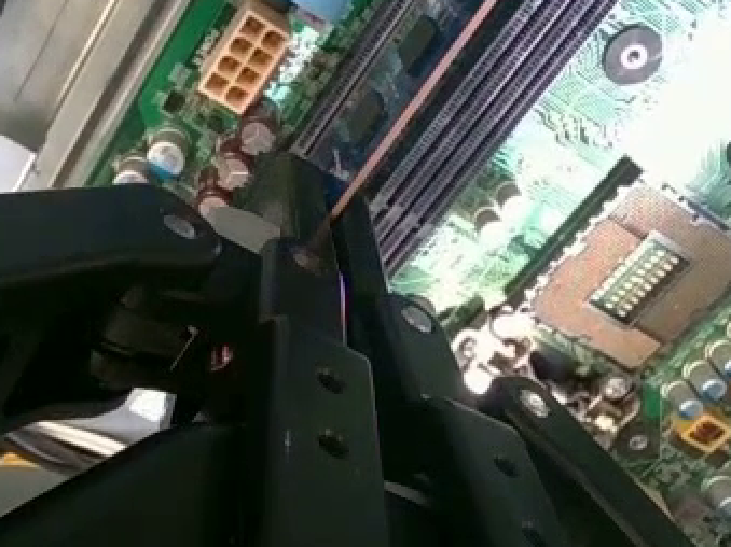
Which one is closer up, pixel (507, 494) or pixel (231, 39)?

Of pixel (507, 494) and pixel (231, 39), the one in front from the camera's view is pixel (507, 494).

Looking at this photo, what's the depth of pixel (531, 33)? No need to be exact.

Pixel (531, 33) is at a depth of 16 cm.

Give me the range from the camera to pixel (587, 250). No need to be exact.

In this image, the depth of pixel (587, 250) is roughly 20 cm.

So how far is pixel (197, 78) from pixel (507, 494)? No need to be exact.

The direct distance between pixel (197, 78) and pixel (507, 494) works out to 11 cm.

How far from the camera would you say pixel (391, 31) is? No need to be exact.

In this image, the depth of pixel (391, 31) is roughly 16 cm.

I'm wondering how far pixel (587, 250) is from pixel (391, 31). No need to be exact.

Pixel (587, 250) lies at a distance from pixel (391, 31) of about 7 cm.

